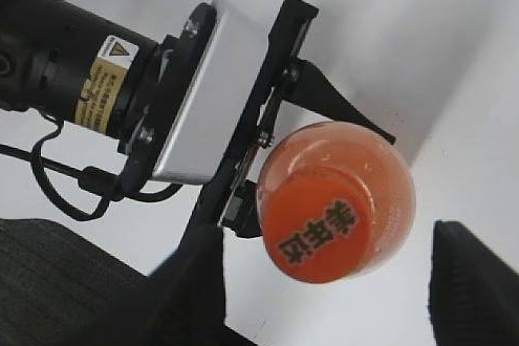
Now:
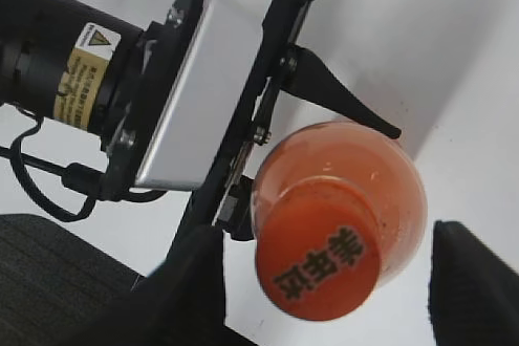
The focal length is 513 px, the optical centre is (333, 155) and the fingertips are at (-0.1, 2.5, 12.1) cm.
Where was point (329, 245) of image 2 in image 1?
[326, 216]
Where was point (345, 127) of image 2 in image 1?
[343, 125]
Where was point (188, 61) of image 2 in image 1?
[202, 67]
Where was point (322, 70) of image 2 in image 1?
[322, 81]
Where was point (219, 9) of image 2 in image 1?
[230, 22]
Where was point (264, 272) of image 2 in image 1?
[270, 239]
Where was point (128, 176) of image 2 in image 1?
[147, 168]
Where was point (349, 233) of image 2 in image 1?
[343, 205]
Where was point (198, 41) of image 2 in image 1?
[211, 49]
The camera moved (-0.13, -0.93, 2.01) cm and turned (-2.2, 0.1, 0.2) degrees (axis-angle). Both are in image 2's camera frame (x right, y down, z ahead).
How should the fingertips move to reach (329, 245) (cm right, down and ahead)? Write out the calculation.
In image 1: (326, 216)
Lens distortion: small
Corrected for the turn = (326, 216) rotated by (2.2, -0.1, -0.2) degrees = (325, 196)
Disparity in y = 196 - 245 = -49 px
Pixels from centre = 196 - 155 = 41 px
Depth = (focal length · move down - pixels from centre · move ahead) / disparity = (513 · (-0.93) - 41 · 2.01) / (-49) = (-477.09 - 82.41) / (-49) = -559.5 / (-49) = 11.4 cm
Right of the camera = (x - centre x) · depth / focal length = (329 - 333) · 11.4 / 513 = -0.1 cm
Down from the camera = (y - centre y) · depth / focal length = (245 - 155) · 11.4 / 513 = 2.0 cm
From the fingertips = (right, down, depth) - fingertips = (-0.1, 2.0, 11.4) - (-0.1, 2.5, 12.1) = (0.0, -0.5, -0.7) cm
Between the fingers? yes
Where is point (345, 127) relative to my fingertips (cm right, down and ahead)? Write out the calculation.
In image 1: (343, 125)
Lens distortion: small
Corrected for the turn = (343, 125) rotated by (2.2, -0.1, -0.2) degrees = (342, 105)
Disparity in y = 105 - 127 = -22 px
Pixels from centre = 105 - 155 = -50 px
Depth = (focal length · move down - pixels from centre · move ahead) / disparity = (513 · (-0.93) - (-50) · 2.01) / (-22) = (-477.09 - (-100.5)) / (-22) = -376.59 / (-22) = 17.1 cm
Right of the camera = (x - centre x) · depth / focal length = (345 - 333) · 17.1 / 513 = 0.4 cm
Down from the camera = (y - centre y) · depth / focal length = (127 - 155) · 17.1 / 513 = -0.9 cm
From the fingertips = (right, down, depth) - fingertips = (0.4, -0.9, 17.1) - (-0.1, 2.5, 12.1) = (0.5, -3.4, 5.0) cm
Between the fingers? no
